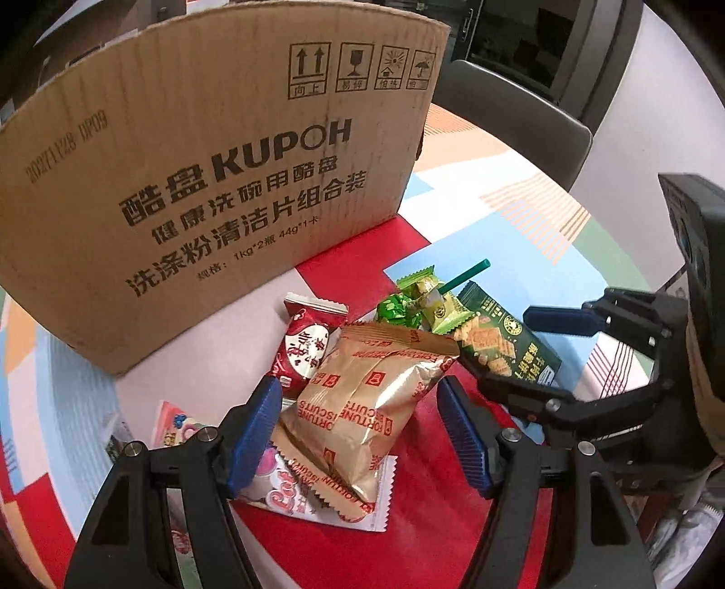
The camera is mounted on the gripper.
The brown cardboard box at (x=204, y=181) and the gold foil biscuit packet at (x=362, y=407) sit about 0.10 m from each other.
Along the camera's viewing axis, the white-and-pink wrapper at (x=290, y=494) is 0.10 m out.
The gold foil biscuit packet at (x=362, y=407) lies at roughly 0.09 m from the camera.
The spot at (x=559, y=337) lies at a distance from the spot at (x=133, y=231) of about 0.26 m.
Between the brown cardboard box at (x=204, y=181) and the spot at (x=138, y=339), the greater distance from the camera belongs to the spot at (x=138, y=339).
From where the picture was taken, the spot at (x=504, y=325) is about 0.16 m away.
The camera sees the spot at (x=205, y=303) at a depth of 0.14 m.
